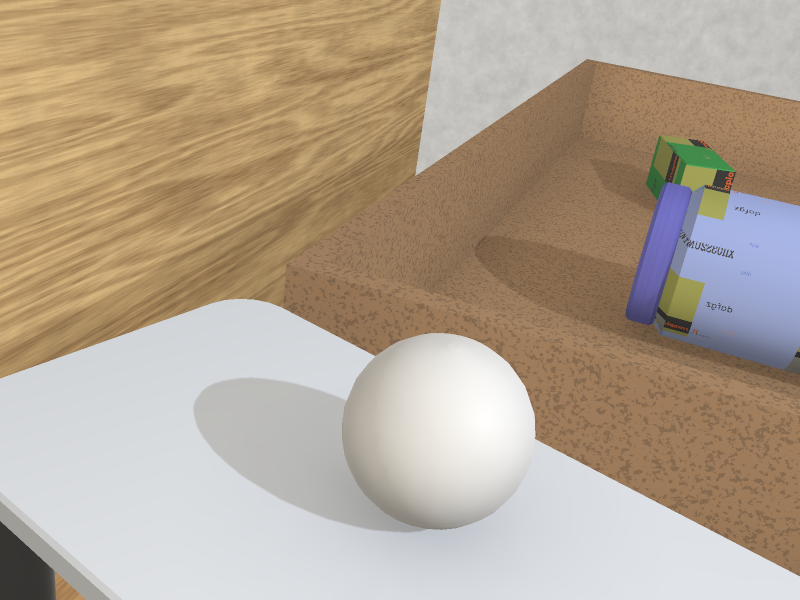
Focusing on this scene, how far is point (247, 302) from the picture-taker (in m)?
0.28

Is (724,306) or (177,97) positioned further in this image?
(177,97)

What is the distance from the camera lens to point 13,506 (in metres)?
0.18

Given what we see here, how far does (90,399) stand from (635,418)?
0.16 meters

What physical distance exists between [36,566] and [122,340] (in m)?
0.07

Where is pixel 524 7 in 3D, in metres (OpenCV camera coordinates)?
(0.487, -1.145, 3.318)

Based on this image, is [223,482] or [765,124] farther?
[765,124]

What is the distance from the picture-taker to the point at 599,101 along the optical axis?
2.664ft

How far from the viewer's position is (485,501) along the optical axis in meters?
0.17

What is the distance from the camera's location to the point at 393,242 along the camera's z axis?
37.0 centimetres

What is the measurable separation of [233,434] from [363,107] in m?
0.68

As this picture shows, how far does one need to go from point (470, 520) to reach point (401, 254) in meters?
0.22

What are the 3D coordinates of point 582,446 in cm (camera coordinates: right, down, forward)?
(6.1, 4.9, 28.1)

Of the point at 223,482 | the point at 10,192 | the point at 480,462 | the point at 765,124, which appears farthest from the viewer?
the point at 765,124

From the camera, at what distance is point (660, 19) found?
3.34 meters

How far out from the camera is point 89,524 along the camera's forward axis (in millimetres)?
178

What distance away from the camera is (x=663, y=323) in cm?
42.6

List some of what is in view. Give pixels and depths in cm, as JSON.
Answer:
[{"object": "ball", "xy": [438, 431], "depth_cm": 16.7}]
